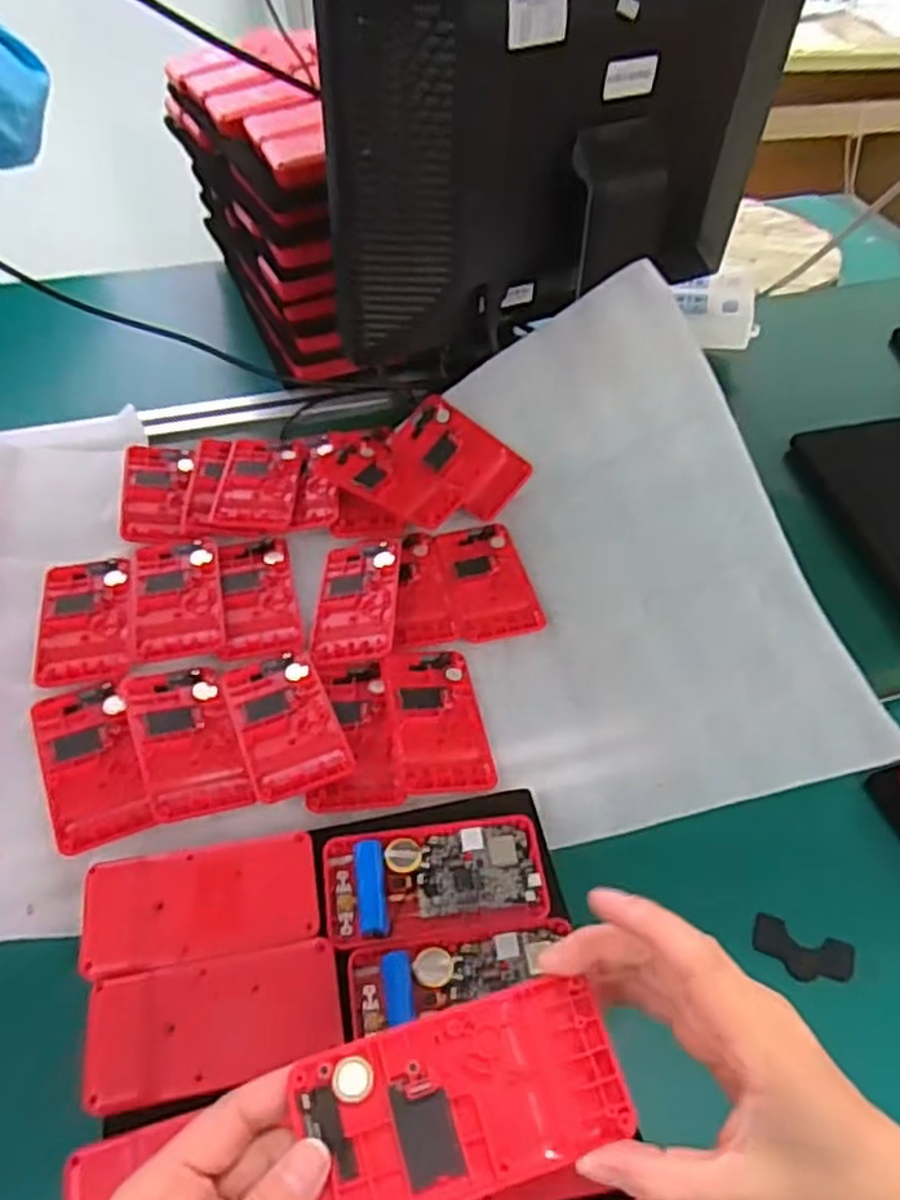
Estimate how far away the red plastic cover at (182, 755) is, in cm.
50.0
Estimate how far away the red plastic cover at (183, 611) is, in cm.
57.8
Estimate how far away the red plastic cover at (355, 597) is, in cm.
58.6
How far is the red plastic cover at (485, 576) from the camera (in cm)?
61.4
